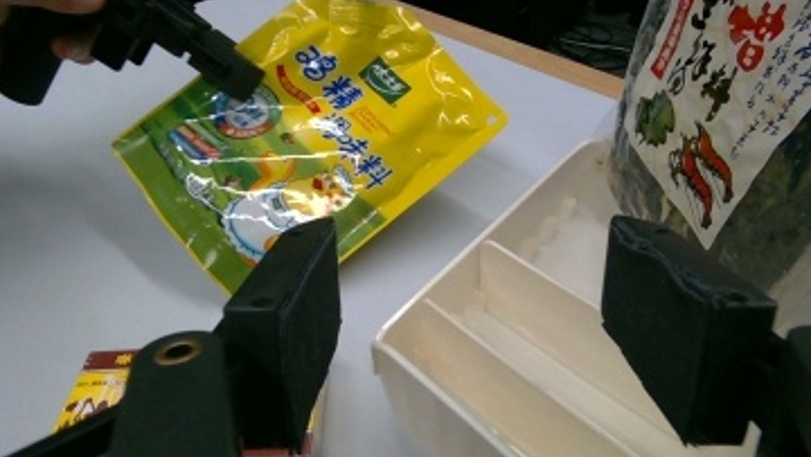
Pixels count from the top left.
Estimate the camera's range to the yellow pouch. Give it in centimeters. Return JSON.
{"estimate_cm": 30.9}
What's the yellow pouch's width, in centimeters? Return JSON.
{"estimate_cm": 20.2}
